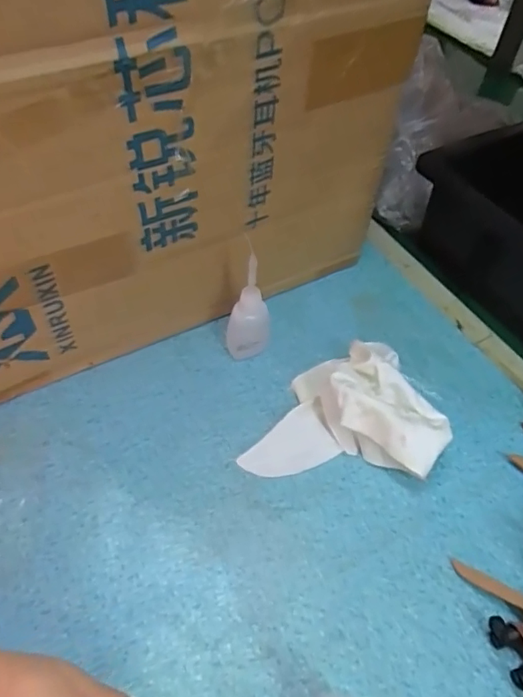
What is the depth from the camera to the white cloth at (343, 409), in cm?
38.0
